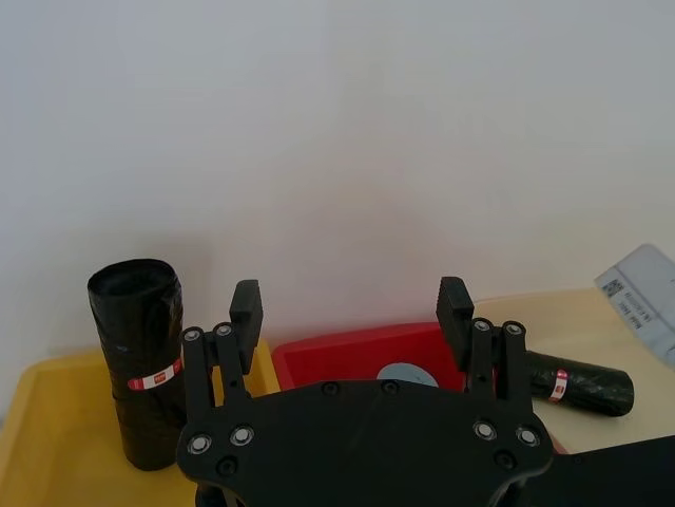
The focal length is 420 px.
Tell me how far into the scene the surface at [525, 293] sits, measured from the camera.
Depth: 18.3 inches.
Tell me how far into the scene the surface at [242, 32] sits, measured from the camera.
Depth: 9.8 inches.
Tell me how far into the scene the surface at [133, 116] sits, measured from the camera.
Depth: 9.7 inches.
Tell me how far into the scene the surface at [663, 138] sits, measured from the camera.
Depth: 16.6 inches.
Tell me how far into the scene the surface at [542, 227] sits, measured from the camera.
Depth: 16.8 inches.
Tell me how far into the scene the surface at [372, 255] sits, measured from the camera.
Depth: 14.2 inches.
